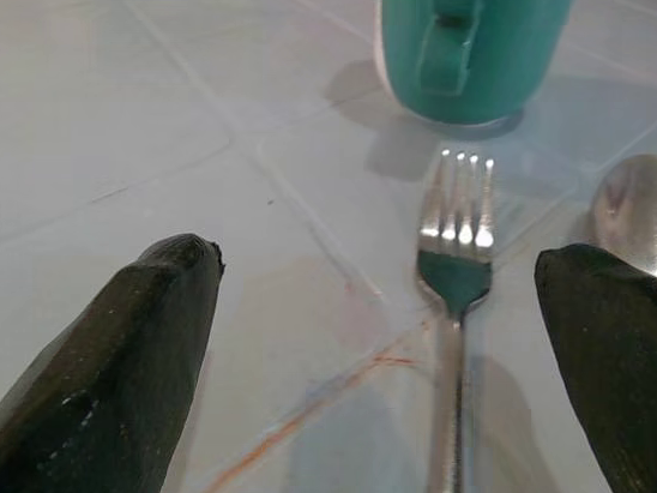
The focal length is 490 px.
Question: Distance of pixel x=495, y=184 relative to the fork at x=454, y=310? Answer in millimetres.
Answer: 65

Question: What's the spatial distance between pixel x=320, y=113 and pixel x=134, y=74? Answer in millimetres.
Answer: 98

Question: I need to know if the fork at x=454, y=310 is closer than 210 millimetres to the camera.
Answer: yes

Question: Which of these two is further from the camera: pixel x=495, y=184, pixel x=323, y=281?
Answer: pixel x=495, y=184

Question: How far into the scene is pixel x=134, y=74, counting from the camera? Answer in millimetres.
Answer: 237

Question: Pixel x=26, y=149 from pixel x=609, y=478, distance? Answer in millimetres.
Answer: 213

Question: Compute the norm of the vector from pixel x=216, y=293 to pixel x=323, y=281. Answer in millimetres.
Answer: 46

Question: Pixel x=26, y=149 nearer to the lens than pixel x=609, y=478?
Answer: no

